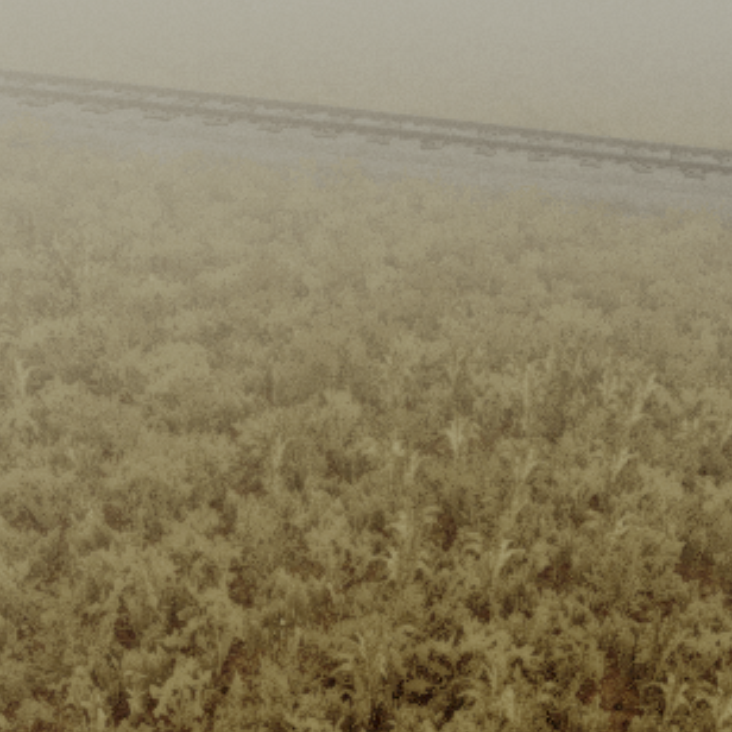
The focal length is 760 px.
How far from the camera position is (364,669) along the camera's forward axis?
4.63 metres

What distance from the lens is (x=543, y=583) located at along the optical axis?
5.94 metres

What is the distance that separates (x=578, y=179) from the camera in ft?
49.8

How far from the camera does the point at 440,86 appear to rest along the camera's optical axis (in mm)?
23306

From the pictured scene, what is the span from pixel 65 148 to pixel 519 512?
41.5ft

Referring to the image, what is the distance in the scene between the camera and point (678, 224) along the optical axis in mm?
13873

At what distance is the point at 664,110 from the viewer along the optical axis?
23.0 m

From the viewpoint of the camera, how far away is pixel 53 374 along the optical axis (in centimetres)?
858

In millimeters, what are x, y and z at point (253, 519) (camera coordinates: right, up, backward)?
(-820, -1196, -5945)

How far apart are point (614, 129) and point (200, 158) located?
10169 millimetres

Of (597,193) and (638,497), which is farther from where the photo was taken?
(597,193)

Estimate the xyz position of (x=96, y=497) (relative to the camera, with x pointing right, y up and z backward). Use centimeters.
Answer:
(-218, -115, -677)

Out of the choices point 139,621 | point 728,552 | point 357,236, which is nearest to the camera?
point 139,621

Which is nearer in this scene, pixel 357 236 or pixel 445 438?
pixel 445 438

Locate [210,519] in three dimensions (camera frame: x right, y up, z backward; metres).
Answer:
(-1.14, -1.20, -5.99)

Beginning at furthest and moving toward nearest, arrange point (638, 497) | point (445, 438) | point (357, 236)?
point (357, 236) → point (445, 438) → point (638, 497)

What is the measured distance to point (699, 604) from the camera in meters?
5.38

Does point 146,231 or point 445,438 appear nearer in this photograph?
point 445,438

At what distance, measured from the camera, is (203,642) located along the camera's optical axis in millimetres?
5130

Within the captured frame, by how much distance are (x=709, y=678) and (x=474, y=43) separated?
106 feet

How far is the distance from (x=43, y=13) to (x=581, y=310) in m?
27.7

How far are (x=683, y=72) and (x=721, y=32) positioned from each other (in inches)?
997

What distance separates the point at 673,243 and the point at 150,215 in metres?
8.31
